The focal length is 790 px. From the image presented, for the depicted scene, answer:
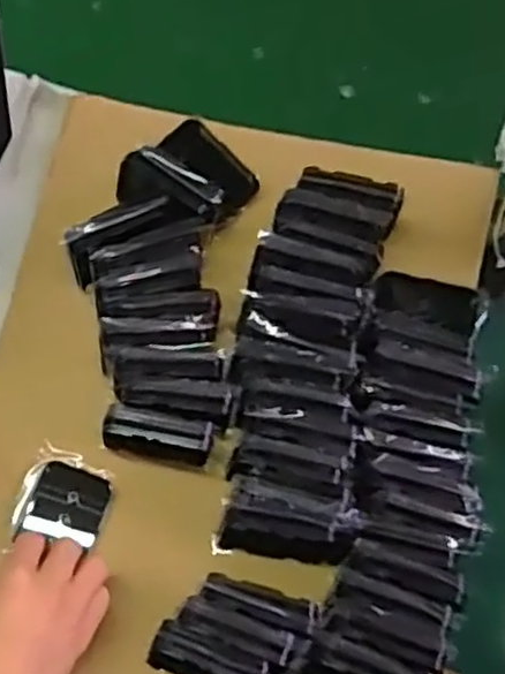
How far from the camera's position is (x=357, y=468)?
58.4 cm

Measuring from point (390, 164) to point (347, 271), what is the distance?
134mm

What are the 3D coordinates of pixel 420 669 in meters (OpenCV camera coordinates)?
(0.113, 0.226, 0.527)

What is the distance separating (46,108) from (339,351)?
1.152 feet

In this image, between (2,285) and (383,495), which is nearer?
(383,495)

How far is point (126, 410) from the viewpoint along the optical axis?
57.9 cm

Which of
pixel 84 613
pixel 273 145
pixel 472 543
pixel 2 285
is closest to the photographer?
pixel 84 613

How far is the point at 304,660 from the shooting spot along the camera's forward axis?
525 mm

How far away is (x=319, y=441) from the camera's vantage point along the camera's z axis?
0.59 meters

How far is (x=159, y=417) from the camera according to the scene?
1.904 ft

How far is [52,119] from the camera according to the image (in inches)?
28.53

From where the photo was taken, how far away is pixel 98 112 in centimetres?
72.6

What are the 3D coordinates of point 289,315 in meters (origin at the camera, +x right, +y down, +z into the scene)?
(0.027, -0.015, 0.616)

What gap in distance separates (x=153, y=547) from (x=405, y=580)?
7.41 inches

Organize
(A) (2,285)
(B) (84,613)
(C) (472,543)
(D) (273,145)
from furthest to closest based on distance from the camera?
(D) (273,145) → (A) (2,285) → (C) (472,543) → (B) (84,613)

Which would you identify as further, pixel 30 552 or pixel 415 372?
pixel 415 372

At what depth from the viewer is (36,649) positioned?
47.6 centimetres

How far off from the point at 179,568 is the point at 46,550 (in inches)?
4.33

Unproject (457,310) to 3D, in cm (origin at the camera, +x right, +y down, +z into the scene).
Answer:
(16.4, -1.9, 67.3)

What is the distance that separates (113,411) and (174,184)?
19.3 centimetres

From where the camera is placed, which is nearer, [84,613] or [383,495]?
[84,613]

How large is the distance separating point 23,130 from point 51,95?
0.04 m

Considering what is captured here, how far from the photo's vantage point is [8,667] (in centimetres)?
46.4
